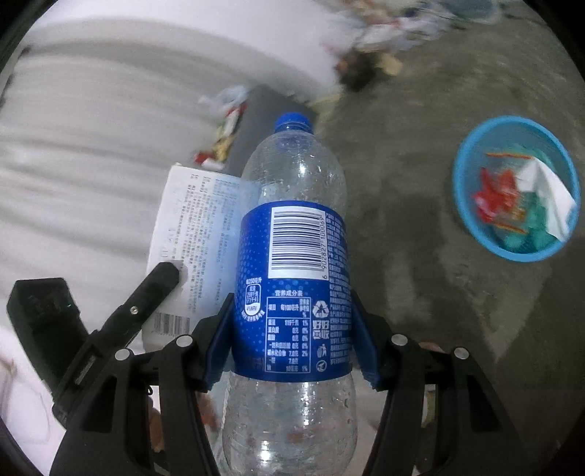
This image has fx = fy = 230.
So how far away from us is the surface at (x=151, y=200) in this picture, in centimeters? About 112.9 centimeters from the camera.
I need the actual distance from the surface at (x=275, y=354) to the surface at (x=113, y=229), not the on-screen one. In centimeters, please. About 144.5 centimeters.
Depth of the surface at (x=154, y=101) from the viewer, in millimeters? 1005 millimeters, roughly.
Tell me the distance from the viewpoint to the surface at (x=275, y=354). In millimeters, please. I'd say 80 millimeters.
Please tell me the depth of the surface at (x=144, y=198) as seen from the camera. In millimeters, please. Approximately 1106 millimeters.
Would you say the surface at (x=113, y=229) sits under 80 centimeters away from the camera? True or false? False
